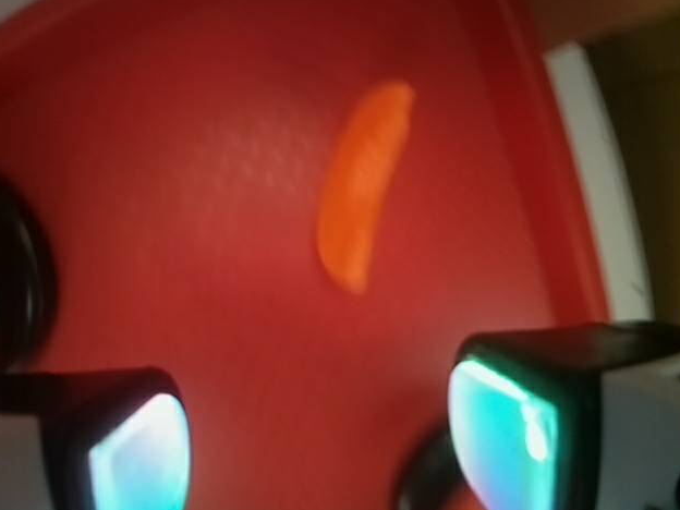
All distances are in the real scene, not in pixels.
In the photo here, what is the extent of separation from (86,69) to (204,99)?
4.1 centimetres

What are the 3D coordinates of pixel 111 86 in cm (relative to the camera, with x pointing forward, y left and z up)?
(11.4, 7.7, 5.7)

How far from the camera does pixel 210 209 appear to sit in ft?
0.412

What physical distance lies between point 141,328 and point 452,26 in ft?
0.532

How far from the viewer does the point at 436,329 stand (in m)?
0.147

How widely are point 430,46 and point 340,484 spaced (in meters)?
0.180

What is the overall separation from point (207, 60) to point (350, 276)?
0.299ft

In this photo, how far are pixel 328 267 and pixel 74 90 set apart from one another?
10.6 centimetres

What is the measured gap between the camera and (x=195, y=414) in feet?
0.429

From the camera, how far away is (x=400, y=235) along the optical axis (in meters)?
0.140

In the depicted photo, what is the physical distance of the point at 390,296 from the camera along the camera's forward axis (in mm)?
142

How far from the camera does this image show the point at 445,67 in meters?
0.137

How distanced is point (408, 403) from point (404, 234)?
70mm

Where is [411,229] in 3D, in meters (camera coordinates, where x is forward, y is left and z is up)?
(0.141, -0.028, 0.010)

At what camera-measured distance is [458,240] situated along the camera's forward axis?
0.145 m

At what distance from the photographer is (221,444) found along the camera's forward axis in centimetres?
13.4

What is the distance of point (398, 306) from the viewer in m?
0.143

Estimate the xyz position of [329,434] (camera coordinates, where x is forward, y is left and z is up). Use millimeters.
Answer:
(143, 4, -73)
